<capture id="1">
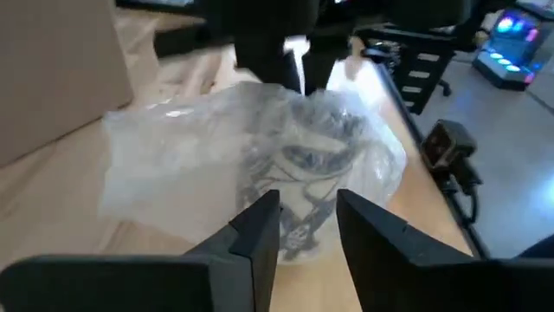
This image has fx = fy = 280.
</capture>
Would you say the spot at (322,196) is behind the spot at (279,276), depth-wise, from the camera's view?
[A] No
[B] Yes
A
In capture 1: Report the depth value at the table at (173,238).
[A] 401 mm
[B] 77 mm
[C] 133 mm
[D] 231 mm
D
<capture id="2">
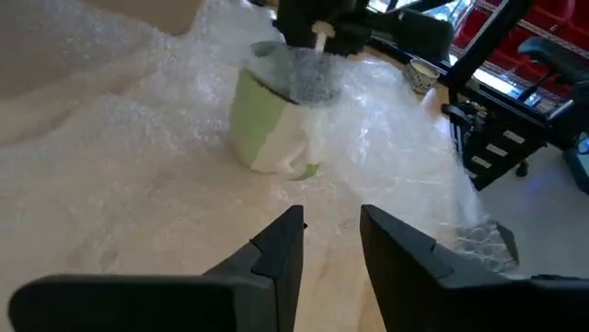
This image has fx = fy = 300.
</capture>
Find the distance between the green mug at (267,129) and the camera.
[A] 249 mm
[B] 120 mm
A
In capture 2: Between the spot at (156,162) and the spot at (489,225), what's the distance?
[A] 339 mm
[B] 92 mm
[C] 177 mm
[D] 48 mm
A
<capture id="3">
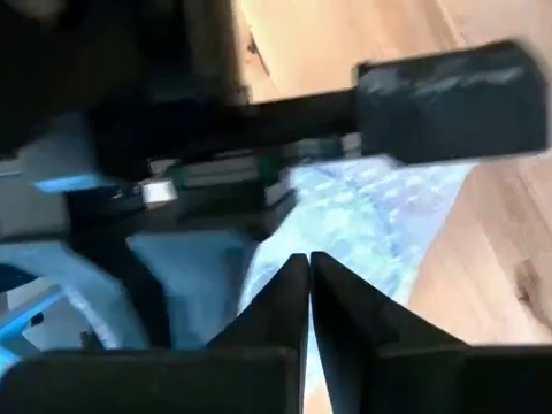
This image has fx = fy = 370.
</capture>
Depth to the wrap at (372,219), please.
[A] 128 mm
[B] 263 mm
B
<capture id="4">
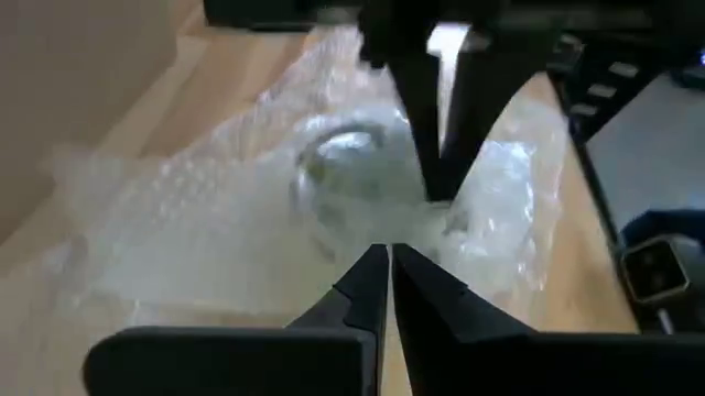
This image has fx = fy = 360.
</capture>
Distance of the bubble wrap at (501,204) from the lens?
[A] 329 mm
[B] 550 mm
A
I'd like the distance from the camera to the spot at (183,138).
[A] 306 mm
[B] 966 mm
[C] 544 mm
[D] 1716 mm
A
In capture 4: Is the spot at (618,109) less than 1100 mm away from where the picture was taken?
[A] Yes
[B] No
A
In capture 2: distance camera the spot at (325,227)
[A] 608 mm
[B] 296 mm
B
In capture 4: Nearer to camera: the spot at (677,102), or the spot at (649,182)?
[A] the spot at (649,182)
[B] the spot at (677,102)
A
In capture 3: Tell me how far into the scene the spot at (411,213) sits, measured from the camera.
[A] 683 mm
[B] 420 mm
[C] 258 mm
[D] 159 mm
C
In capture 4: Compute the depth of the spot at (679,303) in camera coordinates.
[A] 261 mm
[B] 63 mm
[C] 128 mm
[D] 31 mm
A
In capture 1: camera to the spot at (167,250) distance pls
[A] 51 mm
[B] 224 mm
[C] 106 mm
B
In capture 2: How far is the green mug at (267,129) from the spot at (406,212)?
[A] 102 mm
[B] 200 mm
B
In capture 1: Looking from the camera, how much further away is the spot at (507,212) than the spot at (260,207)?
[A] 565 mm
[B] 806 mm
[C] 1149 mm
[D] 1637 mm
C
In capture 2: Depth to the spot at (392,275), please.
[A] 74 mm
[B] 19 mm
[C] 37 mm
A
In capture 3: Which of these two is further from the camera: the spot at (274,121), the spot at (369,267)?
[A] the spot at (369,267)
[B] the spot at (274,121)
A
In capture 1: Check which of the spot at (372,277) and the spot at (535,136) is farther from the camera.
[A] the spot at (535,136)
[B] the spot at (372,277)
A
